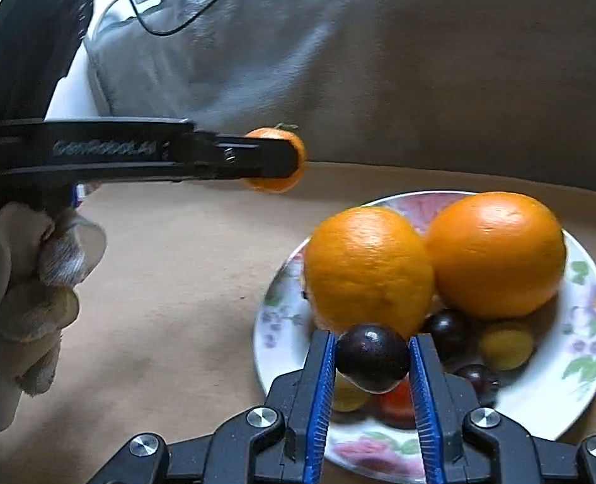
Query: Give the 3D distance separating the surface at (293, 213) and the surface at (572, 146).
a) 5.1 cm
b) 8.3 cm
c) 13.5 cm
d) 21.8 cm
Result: d) 21.8 cm
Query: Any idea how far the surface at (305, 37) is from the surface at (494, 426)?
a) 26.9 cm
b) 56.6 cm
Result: a) 26.9 cm
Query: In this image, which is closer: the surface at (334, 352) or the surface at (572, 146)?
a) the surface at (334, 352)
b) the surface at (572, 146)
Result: a) the surface at (334, 352)
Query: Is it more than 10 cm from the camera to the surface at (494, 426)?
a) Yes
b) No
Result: b) No
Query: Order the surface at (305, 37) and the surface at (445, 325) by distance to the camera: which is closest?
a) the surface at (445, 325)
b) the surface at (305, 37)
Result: a) the surface at (445, 325)
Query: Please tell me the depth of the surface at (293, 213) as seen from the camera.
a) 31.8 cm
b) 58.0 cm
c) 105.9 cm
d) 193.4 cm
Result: a) 31.8 cm
